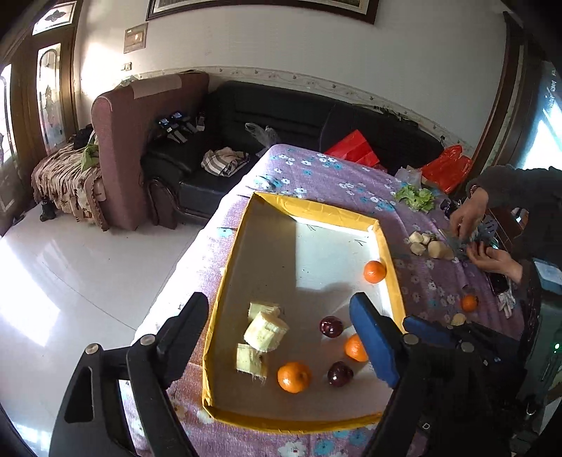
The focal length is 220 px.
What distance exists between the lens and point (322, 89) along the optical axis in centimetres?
127.6

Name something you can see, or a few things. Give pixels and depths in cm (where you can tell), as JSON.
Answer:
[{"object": "yellow-rimmed white tray", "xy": [230, 281]}, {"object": "black sofa", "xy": [281, 119], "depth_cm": 126.5}]

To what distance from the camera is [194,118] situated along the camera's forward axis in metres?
1.244

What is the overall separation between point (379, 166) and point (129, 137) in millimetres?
1310

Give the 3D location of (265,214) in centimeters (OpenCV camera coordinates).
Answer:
(-2.3, -3.7, 35.6)

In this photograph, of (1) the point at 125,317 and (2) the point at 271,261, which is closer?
(2) the point at 271,261

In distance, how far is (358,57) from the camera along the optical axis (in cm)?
106.1

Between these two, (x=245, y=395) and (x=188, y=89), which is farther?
(x=188, y=89)

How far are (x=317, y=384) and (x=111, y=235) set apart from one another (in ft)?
4.946

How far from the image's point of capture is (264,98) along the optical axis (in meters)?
1.220

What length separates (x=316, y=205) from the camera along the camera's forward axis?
1.159ft

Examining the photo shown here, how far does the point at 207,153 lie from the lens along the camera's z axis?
1106 millimetres

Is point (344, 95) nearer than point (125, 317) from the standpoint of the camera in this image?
No

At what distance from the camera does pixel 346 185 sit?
0.518m

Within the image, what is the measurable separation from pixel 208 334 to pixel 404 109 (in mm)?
1790

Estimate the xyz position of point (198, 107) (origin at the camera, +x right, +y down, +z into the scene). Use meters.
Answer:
(-0.604, -0.953, 1.314)

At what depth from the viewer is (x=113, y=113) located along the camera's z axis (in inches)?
25.38

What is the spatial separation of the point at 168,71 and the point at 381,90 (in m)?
1.731
